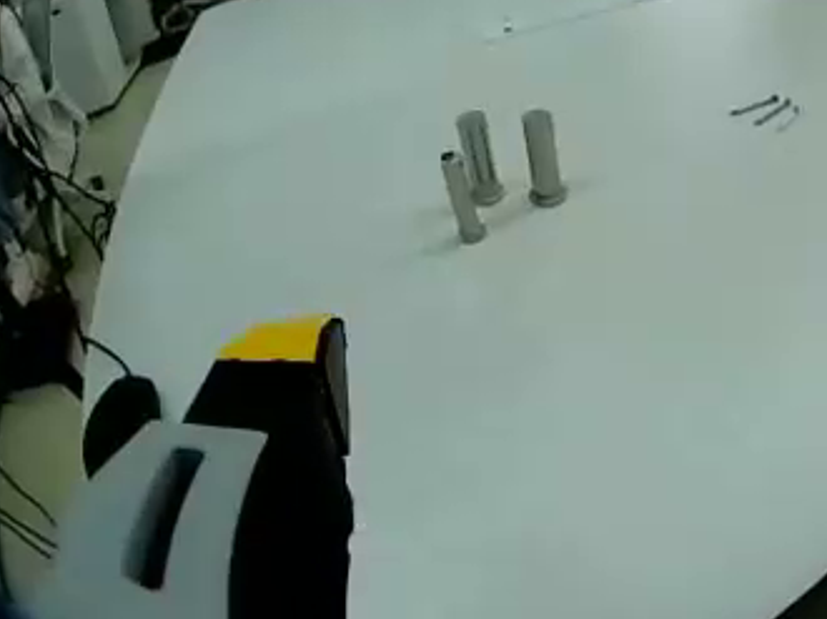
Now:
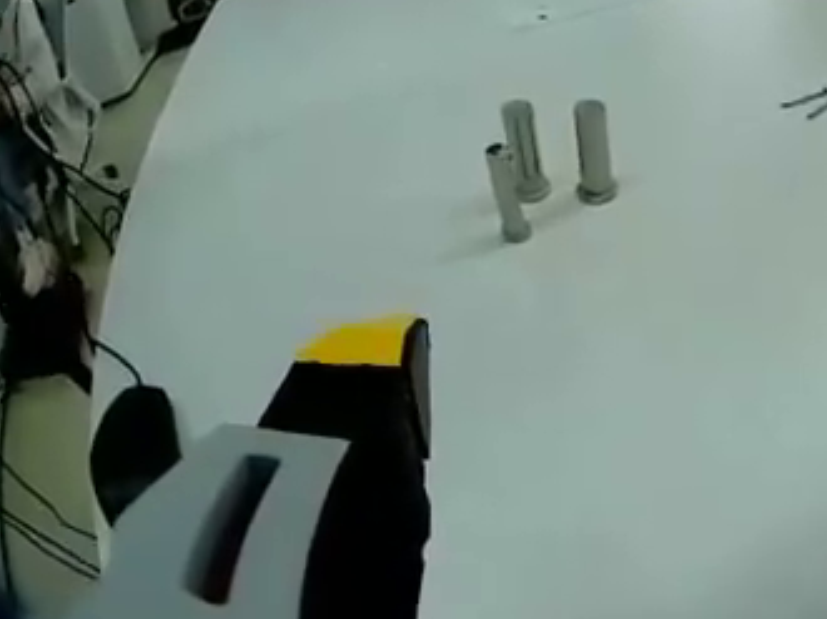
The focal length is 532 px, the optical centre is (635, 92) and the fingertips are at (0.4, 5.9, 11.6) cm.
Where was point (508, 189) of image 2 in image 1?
[463, 194]
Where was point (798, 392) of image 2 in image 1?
[740, 389]
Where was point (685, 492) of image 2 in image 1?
[629, 477]
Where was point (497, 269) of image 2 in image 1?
[454, 269]
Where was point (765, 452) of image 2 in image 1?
[709, 444]
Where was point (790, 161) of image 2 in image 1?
[742, 167]
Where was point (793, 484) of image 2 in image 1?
[741, 480]
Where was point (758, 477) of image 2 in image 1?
[702, 467]
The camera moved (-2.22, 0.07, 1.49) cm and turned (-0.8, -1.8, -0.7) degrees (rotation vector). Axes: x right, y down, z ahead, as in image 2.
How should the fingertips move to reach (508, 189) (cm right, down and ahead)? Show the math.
Match in image 1: (463, 194)
Lens distortion: too large to triangulate
Estimated depth ≈ 28.6 cm
Right of the camera ≈ -7.1 cm
Down from the camera ≈ 5.4 cm
Offset = (right, down, depth) − fingertips = (-7.1, 5.4, 28.6) − (0.4, 5.9, 11.6) = (-7.5, -0.5, 17.0) cm
Between the fingers? no
